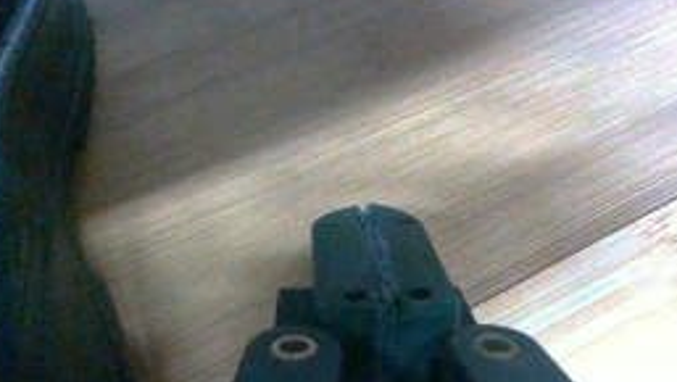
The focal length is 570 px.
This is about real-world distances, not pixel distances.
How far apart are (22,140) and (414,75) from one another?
0.10m

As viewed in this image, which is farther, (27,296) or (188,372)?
(188,372)

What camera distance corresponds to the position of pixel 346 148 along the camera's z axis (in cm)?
13.9

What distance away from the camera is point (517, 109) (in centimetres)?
14.5

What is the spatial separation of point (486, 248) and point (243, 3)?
10.3 centimetres

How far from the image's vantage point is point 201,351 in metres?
0.11

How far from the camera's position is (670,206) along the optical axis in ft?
0.42

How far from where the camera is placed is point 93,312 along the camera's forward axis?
11.0 centimetres

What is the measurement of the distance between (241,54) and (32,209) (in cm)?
8.1

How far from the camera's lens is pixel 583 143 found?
5.44 inches

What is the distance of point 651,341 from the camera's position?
0.361 ft

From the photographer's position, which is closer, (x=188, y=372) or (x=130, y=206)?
(x=188, y=372)

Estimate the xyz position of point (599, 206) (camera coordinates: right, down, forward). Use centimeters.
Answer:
(5.7, 0.4, 12.7)

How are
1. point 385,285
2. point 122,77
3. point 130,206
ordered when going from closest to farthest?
1. point 385,285
2. point 130,206
3. point 122,77

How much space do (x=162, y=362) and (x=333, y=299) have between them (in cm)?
4.9

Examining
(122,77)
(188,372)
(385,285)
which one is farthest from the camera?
(122,77)

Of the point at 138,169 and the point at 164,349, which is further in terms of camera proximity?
the point at 138,169

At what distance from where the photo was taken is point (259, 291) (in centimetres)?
11.6

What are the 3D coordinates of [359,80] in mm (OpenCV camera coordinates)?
(5, -28, 152)

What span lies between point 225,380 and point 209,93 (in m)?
0.08

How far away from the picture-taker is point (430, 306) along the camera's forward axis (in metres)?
0.07

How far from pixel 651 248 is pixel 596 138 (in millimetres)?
31

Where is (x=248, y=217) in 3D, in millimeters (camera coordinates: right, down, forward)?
(-20, 6, 127)
